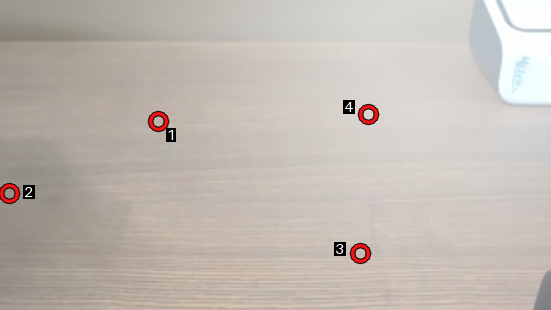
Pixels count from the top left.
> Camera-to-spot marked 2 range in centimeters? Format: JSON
{"value_cm": 38.2}
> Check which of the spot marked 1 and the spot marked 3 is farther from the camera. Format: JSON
{"value": "spot marked 1"}
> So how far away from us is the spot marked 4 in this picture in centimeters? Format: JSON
{"value_cm": 48.0}
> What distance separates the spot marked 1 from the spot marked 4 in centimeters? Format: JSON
{"value_cm": 18.1}
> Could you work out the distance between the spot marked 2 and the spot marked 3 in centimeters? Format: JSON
{"value_cm": 24.3}
